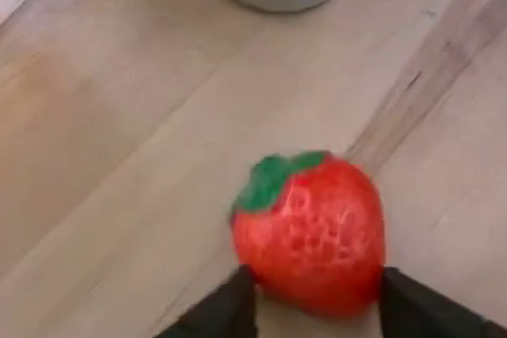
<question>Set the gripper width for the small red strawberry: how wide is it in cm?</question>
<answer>Roughly 3.8 centimeters.</answer>
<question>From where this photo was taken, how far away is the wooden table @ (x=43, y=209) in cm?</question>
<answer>The camera is 11.0 centimeters from the wooden table.</answer>
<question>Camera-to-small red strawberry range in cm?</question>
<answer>9.7 centimeters.</answer>
